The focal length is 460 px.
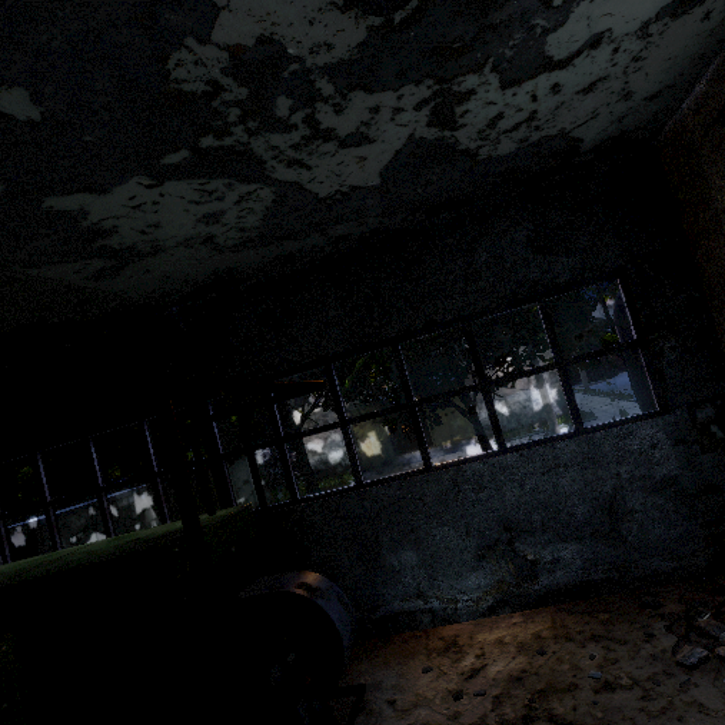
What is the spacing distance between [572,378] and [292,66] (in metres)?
59.1

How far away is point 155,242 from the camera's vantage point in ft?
21.2

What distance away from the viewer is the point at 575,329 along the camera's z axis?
12.4 metres

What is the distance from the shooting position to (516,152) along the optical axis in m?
6.40

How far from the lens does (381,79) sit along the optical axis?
171 inches

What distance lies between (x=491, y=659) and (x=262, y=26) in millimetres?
7839

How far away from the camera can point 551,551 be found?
7.34 meters

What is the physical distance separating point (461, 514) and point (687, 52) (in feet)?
23.0

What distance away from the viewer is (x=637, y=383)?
884 cm

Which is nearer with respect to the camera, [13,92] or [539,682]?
[13,92]

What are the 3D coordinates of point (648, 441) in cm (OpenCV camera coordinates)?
(463, 128, 702)

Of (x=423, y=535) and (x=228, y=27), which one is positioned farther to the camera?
(x=423, y=535)

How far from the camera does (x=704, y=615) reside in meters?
5.80

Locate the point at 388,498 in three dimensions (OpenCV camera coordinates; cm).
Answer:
(49, 244, 808)

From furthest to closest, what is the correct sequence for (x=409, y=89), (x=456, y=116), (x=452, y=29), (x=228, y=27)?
(x=456, y=116), (x=409, y=89), (x=452, y=29), (x=228, y=27)

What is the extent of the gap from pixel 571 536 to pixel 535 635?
1.62 metres

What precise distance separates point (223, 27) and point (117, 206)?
2.69 m

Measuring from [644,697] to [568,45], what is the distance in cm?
704

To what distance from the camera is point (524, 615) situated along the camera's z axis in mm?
7283

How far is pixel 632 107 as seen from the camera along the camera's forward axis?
5.96 m

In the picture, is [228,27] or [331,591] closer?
[228,27]

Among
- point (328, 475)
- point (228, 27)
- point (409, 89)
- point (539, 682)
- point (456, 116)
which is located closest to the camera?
point (228, 27)

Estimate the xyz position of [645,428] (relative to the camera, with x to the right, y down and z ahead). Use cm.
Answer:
(459, 108, 704)
